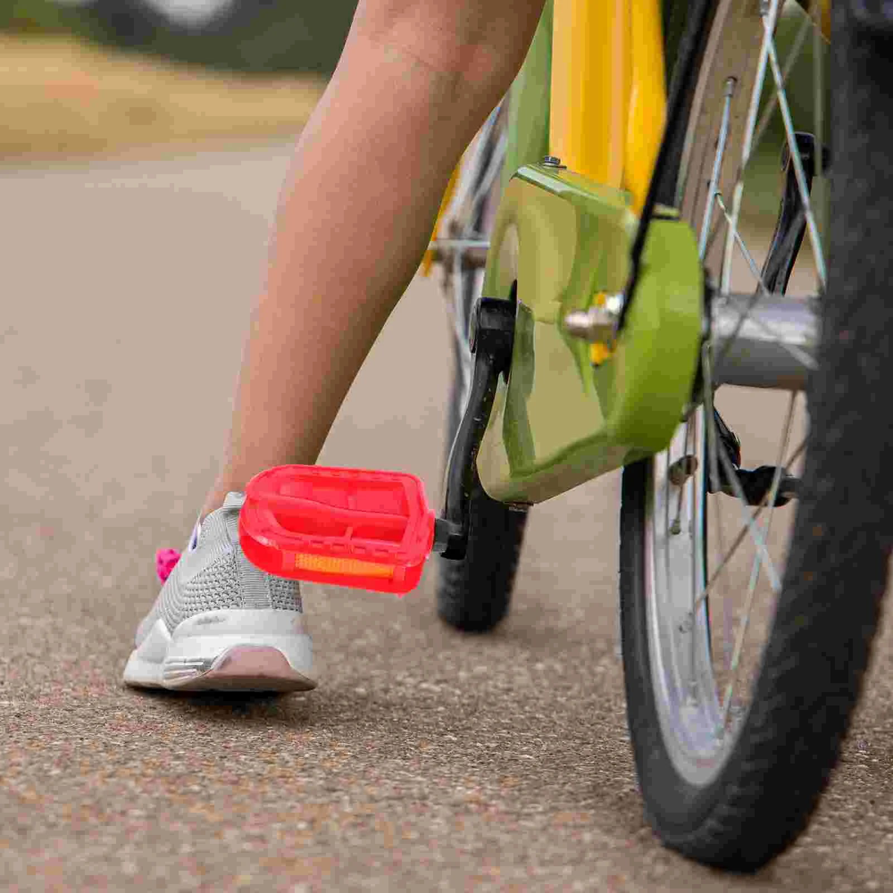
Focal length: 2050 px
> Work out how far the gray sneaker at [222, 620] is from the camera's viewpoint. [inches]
The gray sneaker at [222, 620] sits about 40.2 in away.
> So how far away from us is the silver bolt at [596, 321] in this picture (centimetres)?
The silver bolt at [596, 321] sits about 86.1 cm away.
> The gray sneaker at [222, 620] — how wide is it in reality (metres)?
About 0.083 m, judging by the image.
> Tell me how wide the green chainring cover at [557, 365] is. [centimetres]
Looks like 13.5 cm.
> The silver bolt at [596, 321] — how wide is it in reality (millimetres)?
17 mm
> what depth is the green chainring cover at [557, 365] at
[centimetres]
Maybe 93.0 cm.
